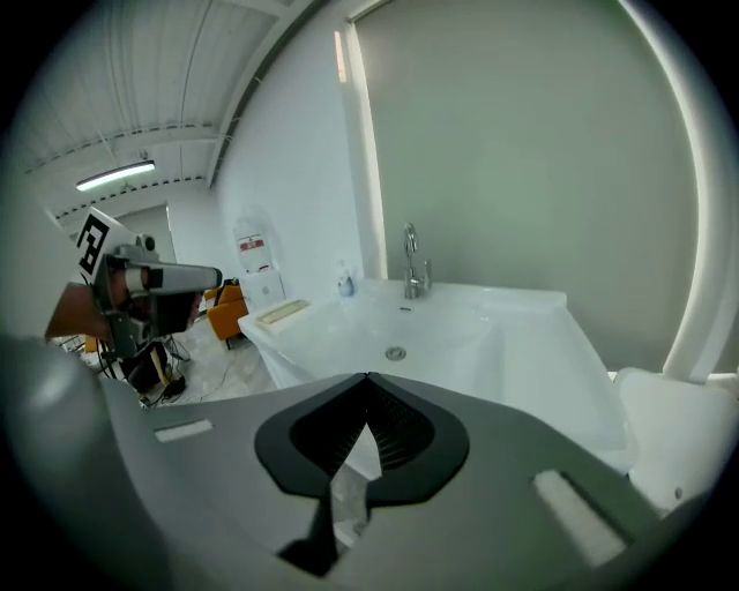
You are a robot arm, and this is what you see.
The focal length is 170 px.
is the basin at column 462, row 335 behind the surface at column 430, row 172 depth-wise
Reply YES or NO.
NO
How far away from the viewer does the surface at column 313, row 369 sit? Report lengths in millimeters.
Roughly 313 millimetres
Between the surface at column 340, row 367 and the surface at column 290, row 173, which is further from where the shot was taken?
The surface at column 290, row 173
